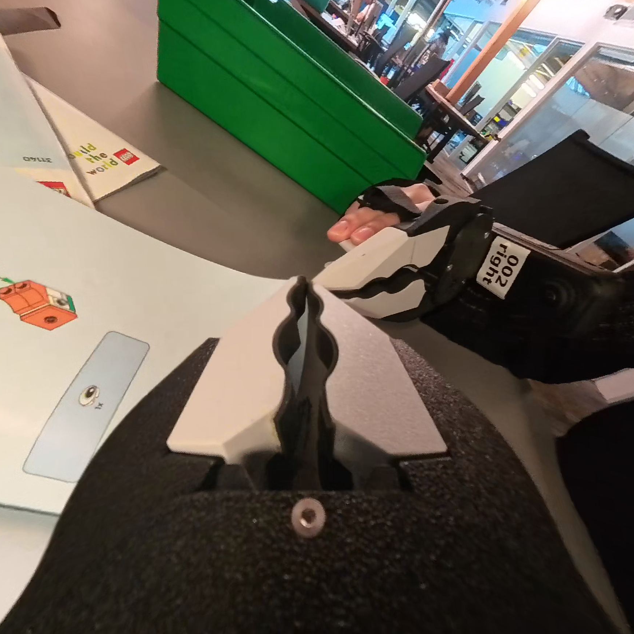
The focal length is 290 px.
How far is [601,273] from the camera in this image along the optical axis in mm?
174

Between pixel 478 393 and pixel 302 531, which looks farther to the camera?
pixel 478 393

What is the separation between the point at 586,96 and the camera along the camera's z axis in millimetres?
4500

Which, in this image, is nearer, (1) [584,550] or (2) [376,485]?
(2) [376,485]

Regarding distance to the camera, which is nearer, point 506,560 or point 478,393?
point 506,560

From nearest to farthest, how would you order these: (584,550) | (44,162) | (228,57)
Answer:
(44,162) → (584,550) → (228,57)

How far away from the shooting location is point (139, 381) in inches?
4.59

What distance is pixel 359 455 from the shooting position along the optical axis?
0.069m

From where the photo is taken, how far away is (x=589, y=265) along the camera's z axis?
0.615 ft

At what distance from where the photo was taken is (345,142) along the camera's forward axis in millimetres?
286

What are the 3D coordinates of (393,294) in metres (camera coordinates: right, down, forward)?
(0.049, -0.015, 0.191)

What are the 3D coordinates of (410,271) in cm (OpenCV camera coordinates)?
(6.4, -3.1, 20.4)

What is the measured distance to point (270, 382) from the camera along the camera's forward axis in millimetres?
80

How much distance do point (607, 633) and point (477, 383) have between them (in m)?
0.280

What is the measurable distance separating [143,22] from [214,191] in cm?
32.2

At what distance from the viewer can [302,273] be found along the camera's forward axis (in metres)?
0.245

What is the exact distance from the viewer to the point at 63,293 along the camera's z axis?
0.402ft

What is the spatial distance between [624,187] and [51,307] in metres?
0.995

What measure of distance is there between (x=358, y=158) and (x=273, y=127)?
93 mm

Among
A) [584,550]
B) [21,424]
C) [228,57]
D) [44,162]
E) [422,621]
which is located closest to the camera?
[422,621]

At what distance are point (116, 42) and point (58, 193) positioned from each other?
0.269 m

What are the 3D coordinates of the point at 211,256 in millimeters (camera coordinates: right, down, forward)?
(-74, -42, 201)

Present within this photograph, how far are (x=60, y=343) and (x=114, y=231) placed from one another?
85 millimetres
